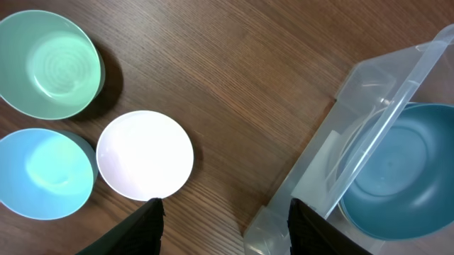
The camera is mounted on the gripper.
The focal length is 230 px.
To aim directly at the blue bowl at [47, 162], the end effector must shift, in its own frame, down.
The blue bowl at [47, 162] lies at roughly 31.7 cm from the camera.
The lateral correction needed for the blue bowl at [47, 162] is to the left.
